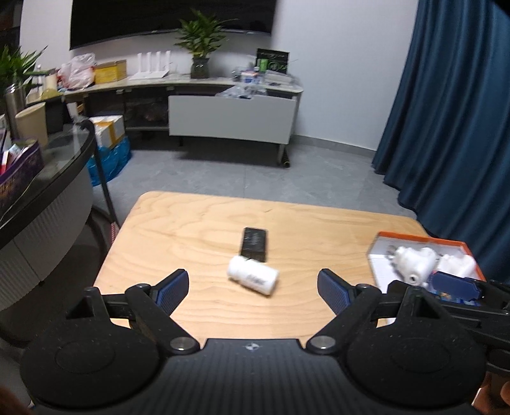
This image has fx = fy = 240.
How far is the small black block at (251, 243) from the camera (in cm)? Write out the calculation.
Real size: about 3.3 cm
Endpoints: (241, 242), (266, 246)
Apparent size = sqrt((266 - 241)^2 + (246 - 242)^2) = 25 px
Depth = focal length * real size / apparent size = 240 * 3.3 / 25 = 31.7 cm
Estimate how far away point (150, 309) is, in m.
0.077
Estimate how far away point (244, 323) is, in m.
0.240
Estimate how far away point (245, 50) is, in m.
1.239
